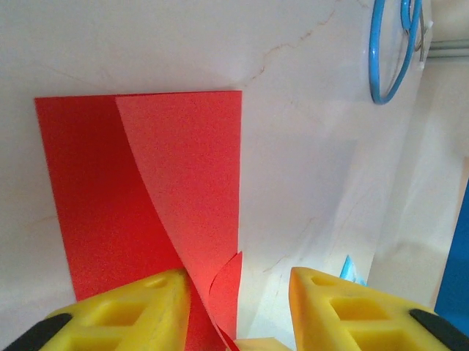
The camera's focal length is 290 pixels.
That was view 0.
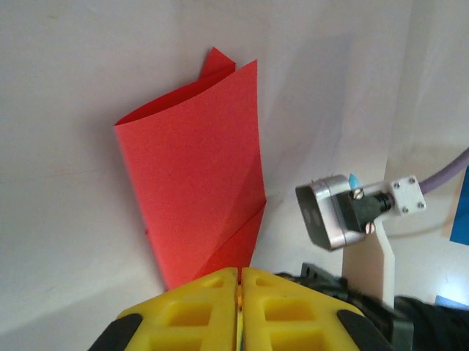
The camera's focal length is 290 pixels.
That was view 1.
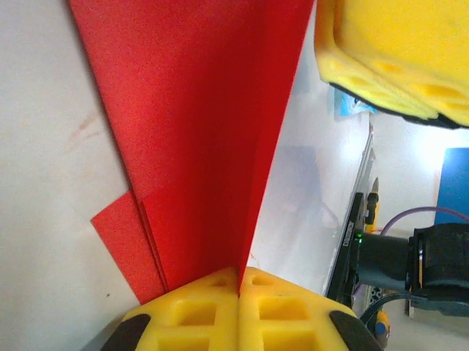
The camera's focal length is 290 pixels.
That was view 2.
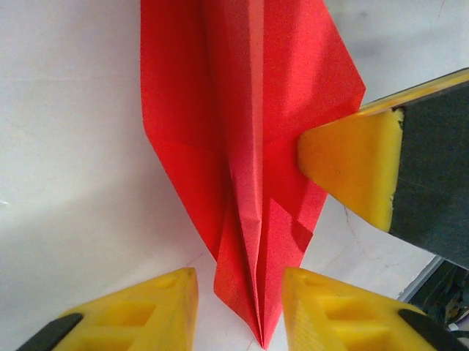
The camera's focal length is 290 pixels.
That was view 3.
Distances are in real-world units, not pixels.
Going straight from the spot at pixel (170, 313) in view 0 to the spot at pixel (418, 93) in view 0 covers 79.3 cm.
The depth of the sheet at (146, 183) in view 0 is 12.0 cm.
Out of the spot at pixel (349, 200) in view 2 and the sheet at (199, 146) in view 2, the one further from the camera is the spot at pixel (349, 200) in view 2.
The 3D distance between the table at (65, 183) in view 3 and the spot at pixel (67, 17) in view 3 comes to 4.5 cm.
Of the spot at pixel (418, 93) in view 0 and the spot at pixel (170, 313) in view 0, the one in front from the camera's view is the spot at pixel (170, 313) in view 0.
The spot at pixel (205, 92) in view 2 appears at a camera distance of 7.6 cm.
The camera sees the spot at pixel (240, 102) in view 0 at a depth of 16.1 cm.
